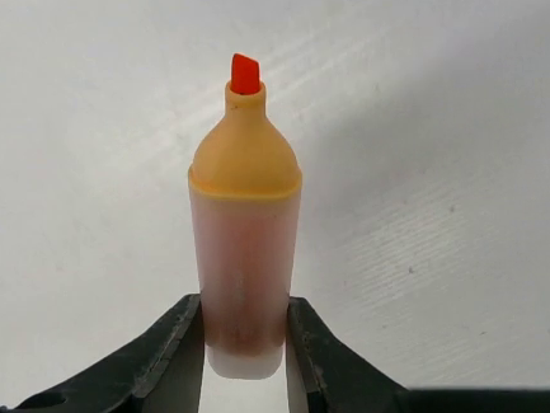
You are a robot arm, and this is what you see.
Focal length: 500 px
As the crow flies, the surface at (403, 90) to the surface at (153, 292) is 18.4 cm.
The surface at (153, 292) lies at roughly 30.1 cm from the camera.
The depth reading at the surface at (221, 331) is 13.1 cm.
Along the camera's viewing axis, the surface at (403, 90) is 26.3 cm out.
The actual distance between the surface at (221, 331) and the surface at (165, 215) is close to 17.0 cm.
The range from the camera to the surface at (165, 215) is 29.1 cm.
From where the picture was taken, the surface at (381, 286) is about 28.2 cm away.
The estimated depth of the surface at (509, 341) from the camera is 27.8 cm.
